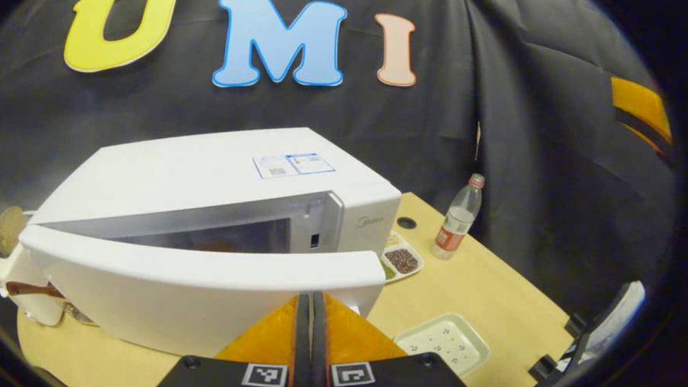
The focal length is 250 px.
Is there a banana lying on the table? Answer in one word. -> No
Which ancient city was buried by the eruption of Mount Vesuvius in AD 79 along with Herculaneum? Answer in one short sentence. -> The city was Pompeii.
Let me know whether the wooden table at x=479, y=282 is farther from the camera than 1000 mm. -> Nope.
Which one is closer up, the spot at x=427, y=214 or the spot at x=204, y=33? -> The spot at x=204, y=33 is closest.
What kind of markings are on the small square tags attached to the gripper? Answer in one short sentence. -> They have black-and-white blocky patterns, like fiducial markers.
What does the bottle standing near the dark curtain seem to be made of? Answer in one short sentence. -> It seems to be made of clear plastic.
